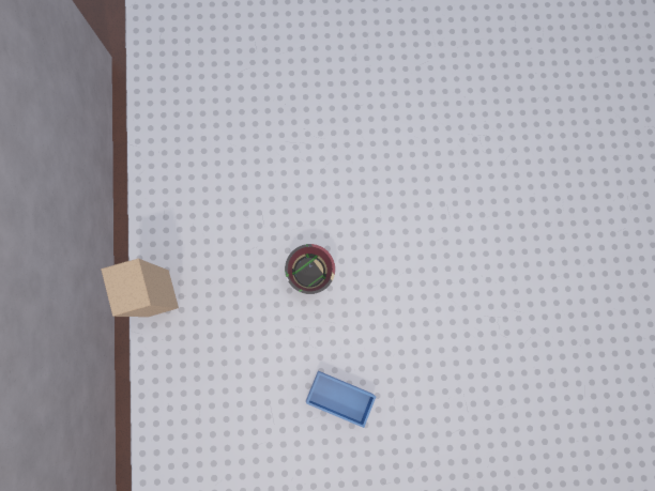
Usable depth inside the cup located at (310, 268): 4 cm
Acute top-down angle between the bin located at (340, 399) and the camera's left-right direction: 22°
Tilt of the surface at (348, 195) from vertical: 90°
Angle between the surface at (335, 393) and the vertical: 90°
